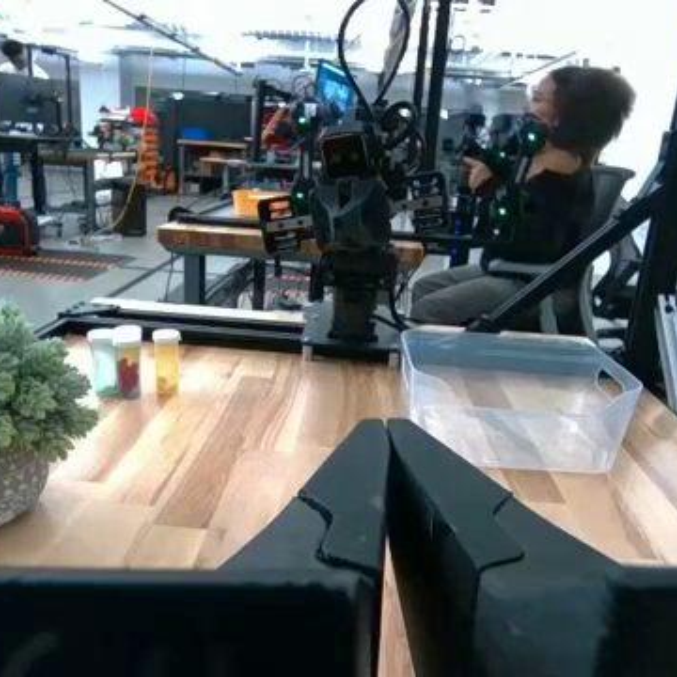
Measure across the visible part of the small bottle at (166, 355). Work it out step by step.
Physical size: about 6.4 cm
Opposite edges: (166, 330), (166, 393)
Size in the image = 393 - 330 = 63 px
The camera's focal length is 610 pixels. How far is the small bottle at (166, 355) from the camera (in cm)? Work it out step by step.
Distance from the camera = focal length * physical size / size in the image = 610 * 6.4 / 63 = 62.0 cm
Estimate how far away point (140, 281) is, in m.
4.022
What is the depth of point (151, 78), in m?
4.671
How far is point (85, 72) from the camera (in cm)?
470.9
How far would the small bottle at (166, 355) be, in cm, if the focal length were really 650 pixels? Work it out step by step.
Distance from the camera = focal length * physical size / size in the image = 650 * 6.4 / 63 = 66.0 cm
